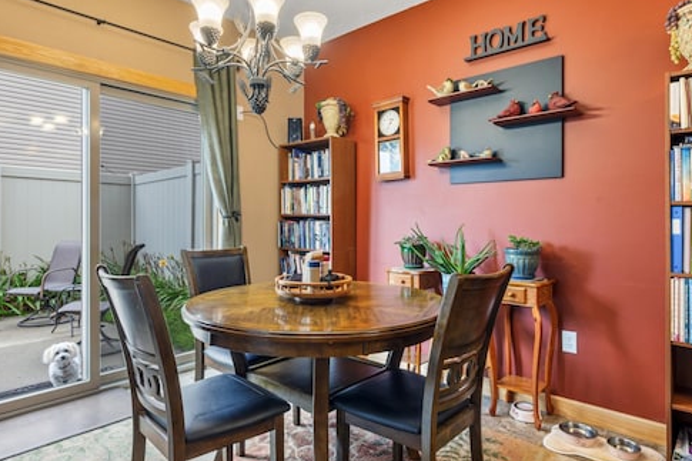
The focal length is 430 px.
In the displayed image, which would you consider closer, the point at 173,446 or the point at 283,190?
the point at 173,446

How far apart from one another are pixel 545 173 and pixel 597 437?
1.46m

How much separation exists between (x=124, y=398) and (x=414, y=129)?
274cm

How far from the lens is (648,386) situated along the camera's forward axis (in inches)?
92.3

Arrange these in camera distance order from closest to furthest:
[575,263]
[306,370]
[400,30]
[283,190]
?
[306,370], [575,263], [400,30], [283,190]

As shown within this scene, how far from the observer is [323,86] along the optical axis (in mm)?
3925

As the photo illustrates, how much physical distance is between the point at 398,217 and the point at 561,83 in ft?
4.74

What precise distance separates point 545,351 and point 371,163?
187 centimetres

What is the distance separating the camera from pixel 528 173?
271 centimetres

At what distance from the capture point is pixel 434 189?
10.5 feet

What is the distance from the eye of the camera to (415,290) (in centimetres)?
213

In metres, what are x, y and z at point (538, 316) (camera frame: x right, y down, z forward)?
(1.08, 0.47, 2.45)

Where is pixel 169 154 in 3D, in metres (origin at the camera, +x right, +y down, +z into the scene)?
(-1.41, -0.61, 3.37)

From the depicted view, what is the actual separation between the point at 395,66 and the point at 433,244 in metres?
1.45

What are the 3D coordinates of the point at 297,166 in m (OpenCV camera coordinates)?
(-0.44, -0.59, 3.86)

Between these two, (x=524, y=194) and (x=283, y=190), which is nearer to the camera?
(x=524, y=194)

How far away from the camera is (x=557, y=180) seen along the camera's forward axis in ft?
8.58

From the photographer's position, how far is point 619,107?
2.38 meters

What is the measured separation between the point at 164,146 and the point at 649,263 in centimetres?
331

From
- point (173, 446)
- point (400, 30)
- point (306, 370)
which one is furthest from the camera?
point (400, 30)

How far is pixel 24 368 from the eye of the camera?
278 centimetres

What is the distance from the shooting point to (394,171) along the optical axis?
3.35 metres
